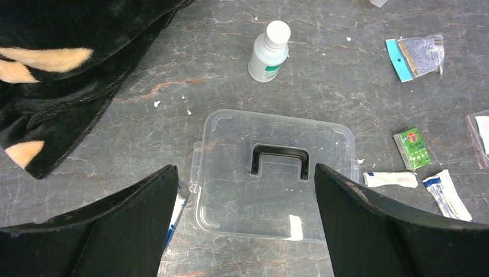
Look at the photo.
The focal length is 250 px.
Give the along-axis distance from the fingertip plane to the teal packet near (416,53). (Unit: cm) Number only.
28.5
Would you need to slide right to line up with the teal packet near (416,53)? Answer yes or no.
yes
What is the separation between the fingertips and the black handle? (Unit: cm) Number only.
19.0
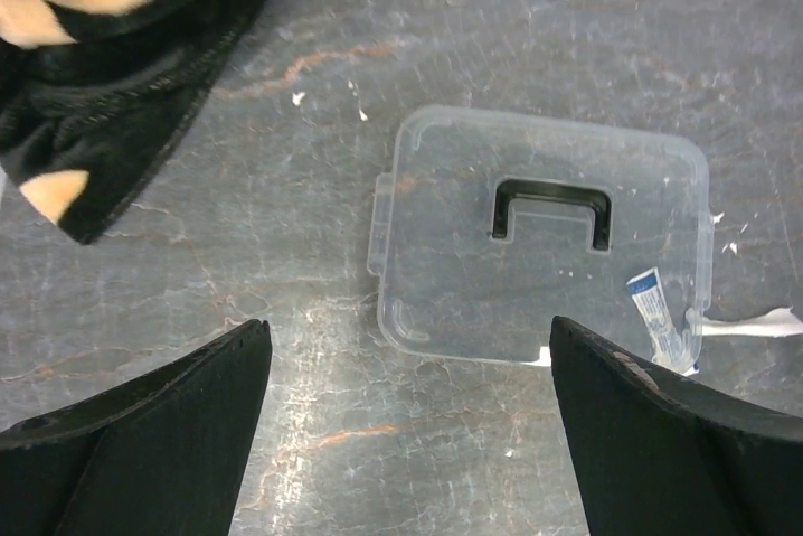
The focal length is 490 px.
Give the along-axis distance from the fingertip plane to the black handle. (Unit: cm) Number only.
16.4
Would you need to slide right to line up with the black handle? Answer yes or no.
yes
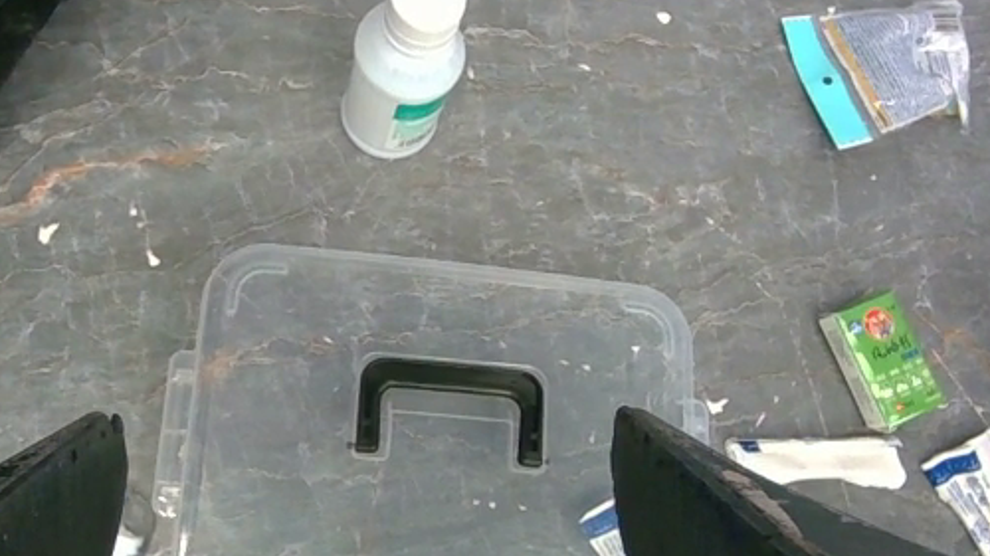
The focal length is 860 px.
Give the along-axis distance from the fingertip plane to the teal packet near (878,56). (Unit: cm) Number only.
30.3
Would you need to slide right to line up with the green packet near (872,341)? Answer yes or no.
yes
